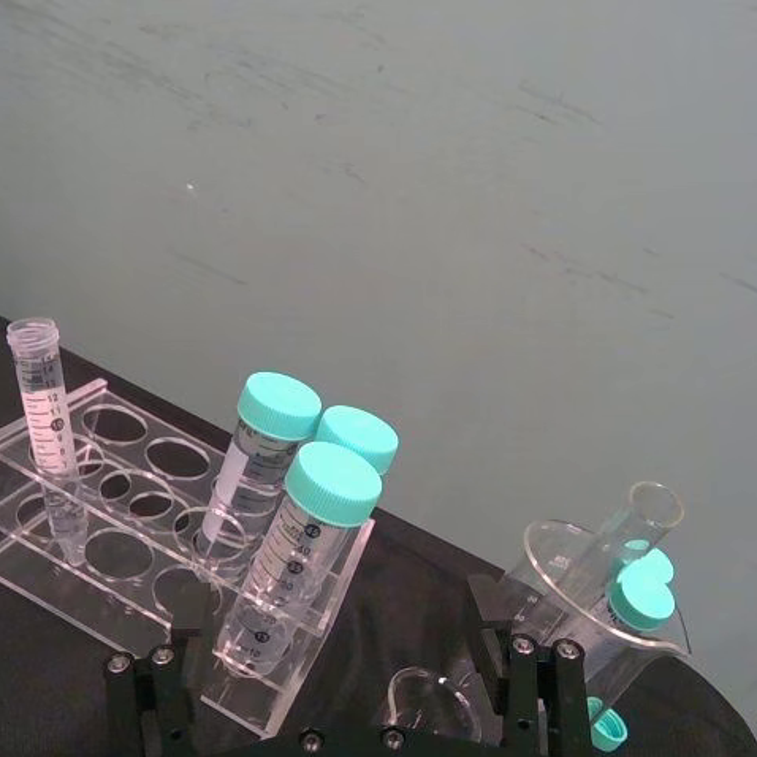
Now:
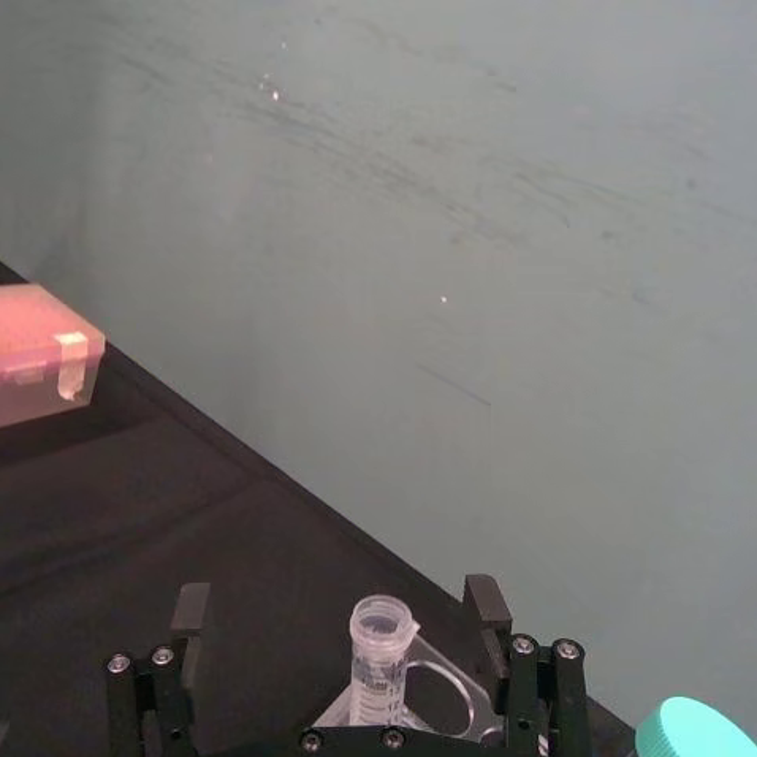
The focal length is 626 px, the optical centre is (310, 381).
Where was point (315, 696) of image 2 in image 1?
hidden
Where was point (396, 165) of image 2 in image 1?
[128, 54]
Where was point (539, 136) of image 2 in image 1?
[254, 25]
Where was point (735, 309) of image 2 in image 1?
[419, 176]
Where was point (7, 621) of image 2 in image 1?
out of view
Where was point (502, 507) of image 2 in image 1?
hidden
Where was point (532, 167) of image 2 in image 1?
[251, 54]
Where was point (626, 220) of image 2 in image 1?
[332, 102]
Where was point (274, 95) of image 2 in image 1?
out of view
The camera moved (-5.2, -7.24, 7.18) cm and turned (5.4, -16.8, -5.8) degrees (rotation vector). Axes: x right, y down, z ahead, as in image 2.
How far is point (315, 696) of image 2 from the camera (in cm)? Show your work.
In image 1: hidden, so can't triangulate
Depth by eye ≈ 29.9 cm
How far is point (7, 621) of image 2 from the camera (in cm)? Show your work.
In image 1: out of view, so can't triangulate
Depth by eye ≈ 27.8 cm
